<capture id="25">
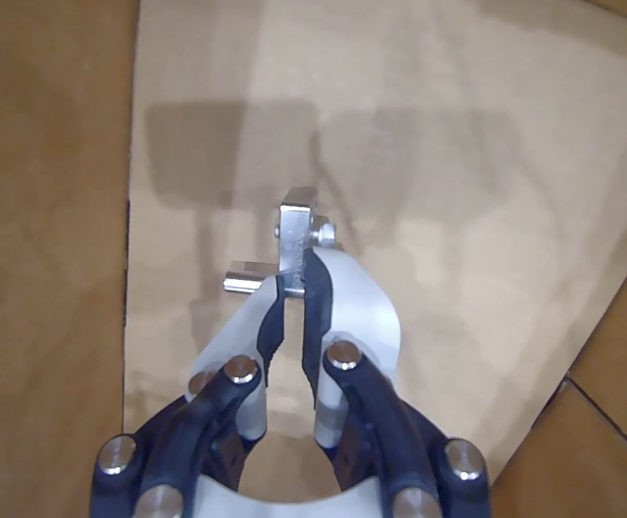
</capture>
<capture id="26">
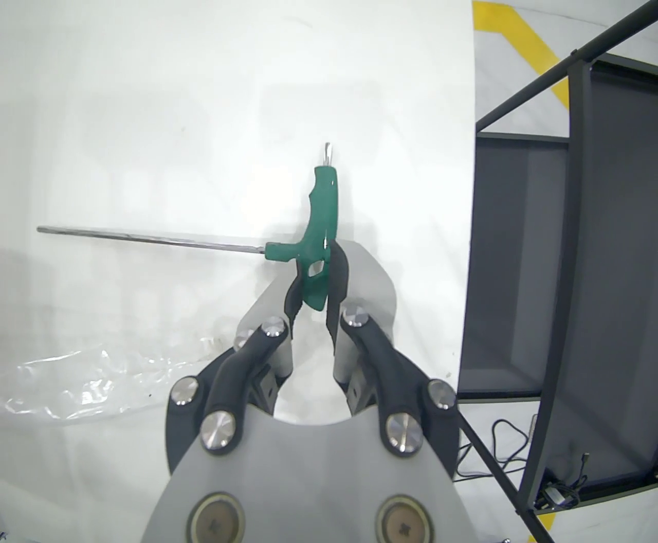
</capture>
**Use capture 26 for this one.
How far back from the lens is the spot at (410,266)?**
The spot at (410,266) appears at a camera distance of 14.8 cm.

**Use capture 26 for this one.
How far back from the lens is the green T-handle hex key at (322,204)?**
The camera is separated from the green T-handle hex key at (322,204) by 12.7 cm.

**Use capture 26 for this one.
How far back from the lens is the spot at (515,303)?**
The spot at (515,303) has a depth from the camera of 69.1 cm.

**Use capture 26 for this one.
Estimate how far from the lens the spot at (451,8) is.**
Measured from the camera, the spot at (451,8) is 12.5 cm away.

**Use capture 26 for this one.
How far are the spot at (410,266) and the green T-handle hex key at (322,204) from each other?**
The straight-line distance between the spot at (410,266) and the green T-handle hex key at (322,204) is 6.7 cm.

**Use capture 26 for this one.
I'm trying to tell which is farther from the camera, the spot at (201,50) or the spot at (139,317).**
Ranking the spot at (201,50) and the spot at (139,317) by depth, the farther comes out as the spot at (139,317).

